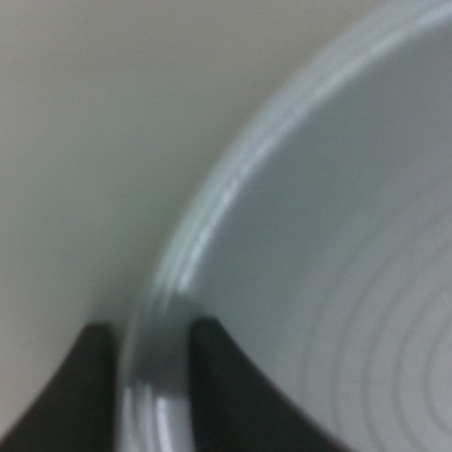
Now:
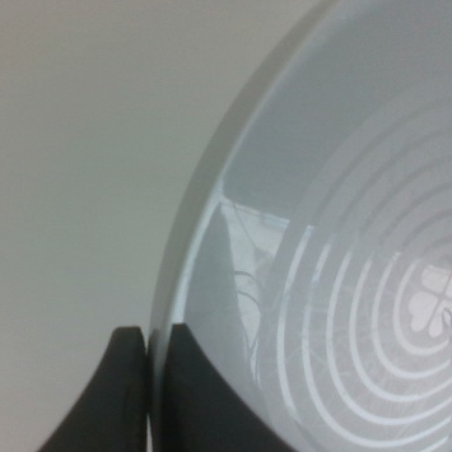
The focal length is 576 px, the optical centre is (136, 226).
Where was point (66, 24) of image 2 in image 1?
out of view
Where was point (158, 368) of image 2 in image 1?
on the gripper
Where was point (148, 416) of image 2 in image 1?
on the gripper
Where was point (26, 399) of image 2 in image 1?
out of view
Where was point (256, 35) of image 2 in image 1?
out of view
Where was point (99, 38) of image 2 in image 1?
out of view
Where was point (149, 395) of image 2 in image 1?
on the gripper
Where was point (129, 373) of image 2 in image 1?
on the gripper
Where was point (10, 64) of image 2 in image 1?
out of view
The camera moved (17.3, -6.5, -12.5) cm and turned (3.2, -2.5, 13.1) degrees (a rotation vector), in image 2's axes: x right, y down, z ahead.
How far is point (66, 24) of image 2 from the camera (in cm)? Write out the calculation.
Match in image 1: out of view, so can't triangulate
Depth by eye ~ 23.3 cm
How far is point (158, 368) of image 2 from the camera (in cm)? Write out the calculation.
Match in image 1: it moves with the camera, so can't triangulate
Depth by eye ~ 10.8 cm
